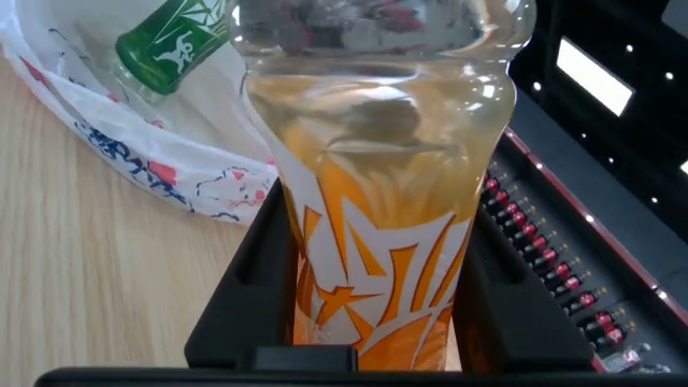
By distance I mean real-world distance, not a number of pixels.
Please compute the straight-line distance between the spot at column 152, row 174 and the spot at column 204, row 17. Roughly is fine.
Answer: approx. 14 cm
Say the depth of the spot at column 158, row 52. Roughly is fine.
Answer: approx. 30 cm
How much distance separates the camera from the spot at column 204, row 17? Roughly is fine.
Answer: approx. 30 cm
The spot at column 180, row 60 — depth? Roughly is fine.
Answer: approx. 31 cm
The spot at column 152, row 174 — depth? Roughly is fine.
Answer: approx. 29 cm
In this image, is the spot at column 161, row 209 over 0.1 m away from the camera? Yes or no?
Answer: yes
